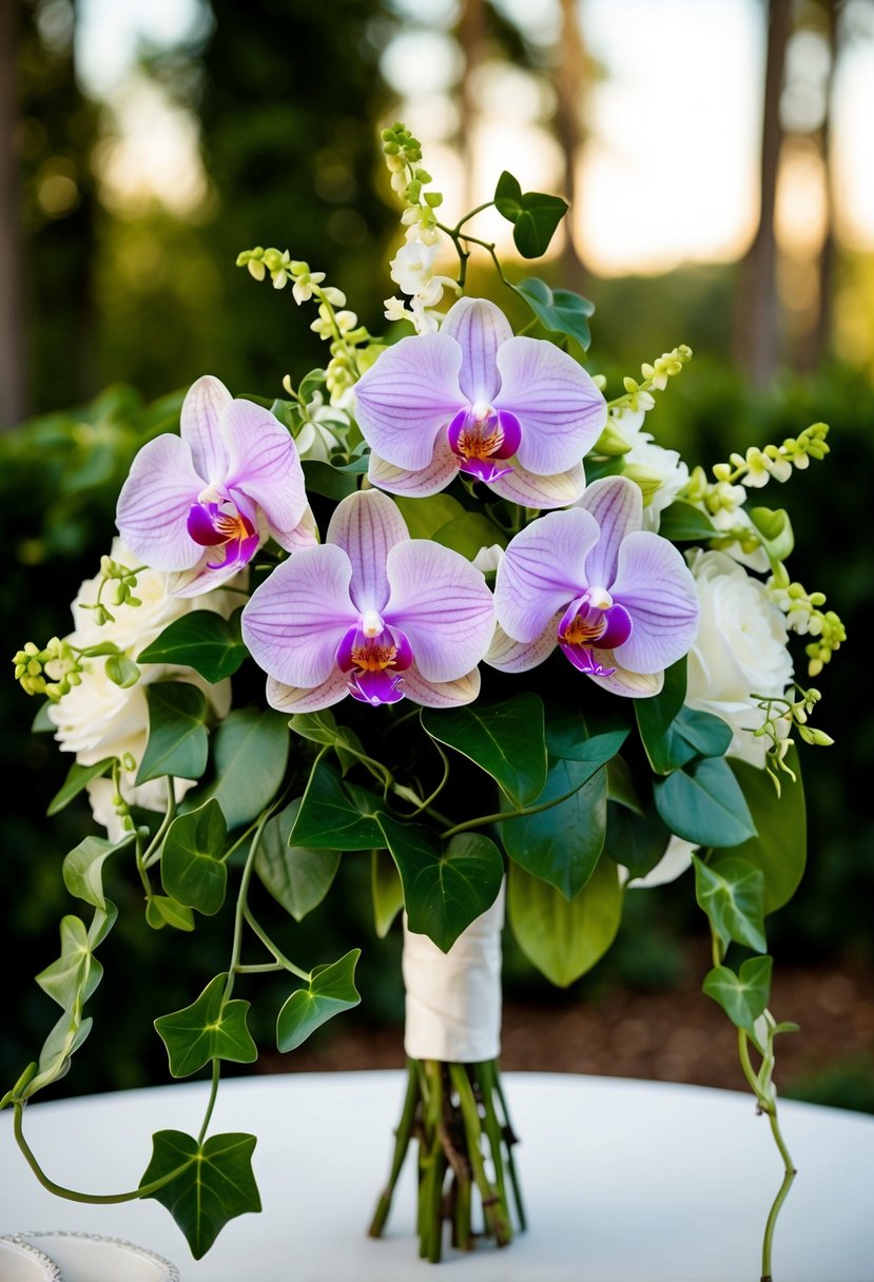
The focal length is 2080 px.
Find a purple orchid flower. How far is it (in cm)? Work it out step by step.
Pixel: (370, 616)
Endpoints: (243, 626), (493, 607)
Apparent size = √((493 − 243)² + (626 − 607)²) = 251 px
True size ≈ 9.4 cm
Distance from the camera = focal length × true size ÷ apparent size = 2080 × 9.4 ÷ 251 = 77.9 cm
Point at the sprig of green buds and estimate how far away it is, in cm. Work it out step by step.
Pixel: (774, 459)
Endpoints: (717, 480), (826, 440)
Apparent size = √((826 − 717)² + (480 − 440)²) = 116 px
True size ≈ 4.7 cm
Distance from the camera = focal length × true size ÷ apparent size = 2080 × 4.7 ÷ 116 = 84.3 cm
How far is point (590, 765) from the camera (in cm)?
78.3
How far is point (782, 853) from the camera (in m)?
0.880
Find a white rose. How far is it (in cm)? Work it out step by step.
Pixel: (735, 651)
Endpoints: (724, 552), (750, 763)
Apparent size = √((750 − 724)² + (763 − 552)²) = 213 px
True size ≈ 8.5 cm
Distance from the camera = focal length × true size ÷ apparent size = 2080 × 8.5 ÷ 213 = 83.0 cm
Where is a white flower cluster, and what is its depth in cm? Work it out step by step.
Pixel: (119, 707)
Endpoints: (112, 838), (150, 569)
Apparent size = √((150 − 112)² + (838 − 569)²) = 272 px
True size ≈ 11.0 cm
Distance from the camera = focal length × true size ÷ apparent size = 2080 × 11.0 ÷ 272 = 84.1 cm
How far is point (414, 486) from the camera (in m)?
0.795
